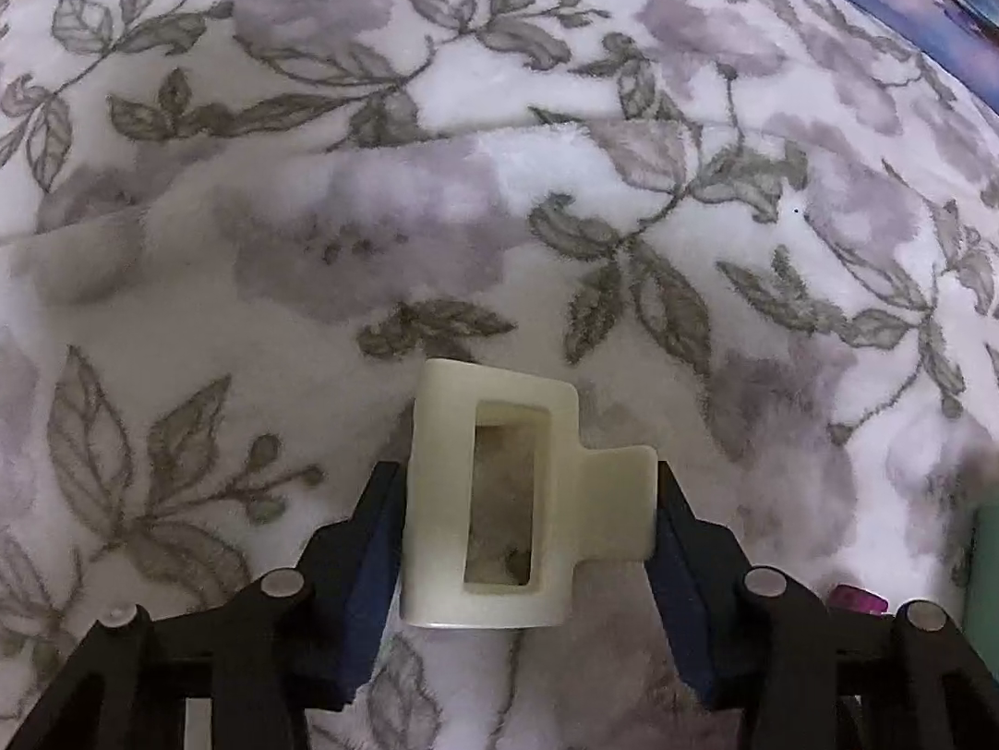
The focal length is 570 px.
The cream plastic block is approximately 46 mm in width.
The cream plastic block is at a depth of 105 mm.
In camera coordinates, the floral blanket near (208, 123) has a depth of 146 mm.
